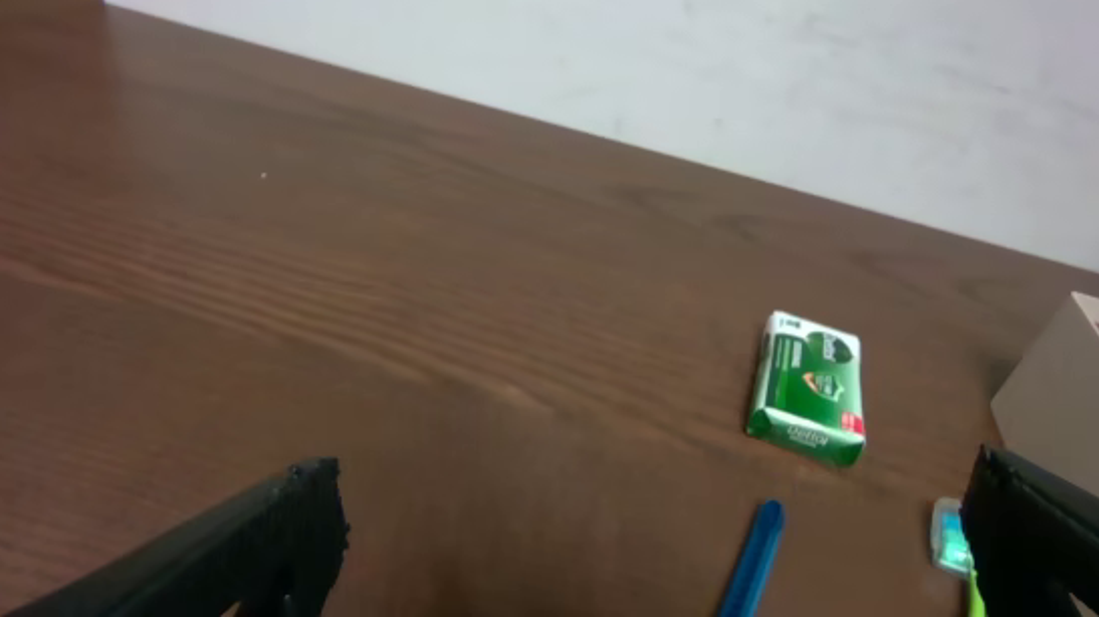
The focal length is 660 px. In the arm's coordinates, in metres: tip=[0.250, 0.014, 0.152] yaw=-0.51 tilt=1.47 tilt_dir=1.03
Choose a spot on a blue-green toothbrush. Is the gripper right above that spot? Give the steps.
Blue-green toothbrush: pixel (949, 537)
Spot straight below the gripper: below the image
Gap right in the image ≈ 0.041 m
Gap up in the image ≈ -0.008 m, after correcting for the viewing angle (in raw pixels, the point is above the landing spot)
Image right, in the arm's axes = (cos(yaw), sin(yaw)) = (cos(-0.51), sin(-0.51)) = (0.873, -0.488)
Image up, in the arm's axes = (-sin(yaw), cos(yaw)) = (0.488, 0.873)
Move = gap right × image right + gap up × image up = 0.041 × (0.873, -0.488) + (-0.008) × (0.488, 0.873) = (0.032, -0.027) m
New position = tip + move = (0.250, 0.014) + (0.032, -0.027) = (0.282, -0.013) m
Distance to move = √(0.032² + (-0.027)²) = 0.042 m
Lined up (within 0.02 m)? 0.042 ≥ 0.02, so no
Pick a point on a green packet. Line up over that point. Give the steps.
Green packet: pixel (808, 386)
Spot straight below the gripper: below the image
Gap right in the image ≈ 0.127 m
Gap up in the image ≈ 0.193 m
Image right, in the arm's axes = (cos(yaw), sin(yaw)) = (cos(-0.51), sin(-0.51)) = (0.873, -0.488)
Image up, in the arm's axes = (-sin(yaw), cos(yaw)) = (0.488, 0.873)
Move = gap right × image right + gap up × image up = 0.127 × (0.873, -0.488) + 0.193 × (0.488, 0.873) = (0.205, 0.107) m
New position = tip + move = (0.250, 0.014) + (0.205, 0.107) = (0.455, 0.121) m
Distance to move = √(0.205² + 0.107²) = 0.231 m
Lined up before the move (within 0.02 m)? 0.231 ≥ 0.02, so no
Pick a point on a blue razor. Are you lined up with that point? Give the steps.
Blue razor: pixel (748, 567)
Spot straight below the gripper: below the image
Gap right in the image ≈ 0.089 m
Gap up in the image ≈ 0.098 m
Image right, in the arm's axes = (cos(yaw), sin(yaw)) = (cos(-0.51), sin(-0.51)) = (0.873, -0.488)
Image up, in the arm's axes = (-sin(yaw), cos(yaw)) = (0.488, 0.873)
Move = gap right × image right + gap up × image up = 0.089 × (0.873, -0.488) + 0.098 × (0.488, 0.873) = (0.126, 0.042) m
New position = tip + move = (0.250, 0.014) + (0.126, 0.042) = (0.376, 0.056) m
Distance to move = √(0.126² + 0.042²) = 0.133 m
Lined up (within 0.02 m)? 0.133 ≥ 0.02, so no
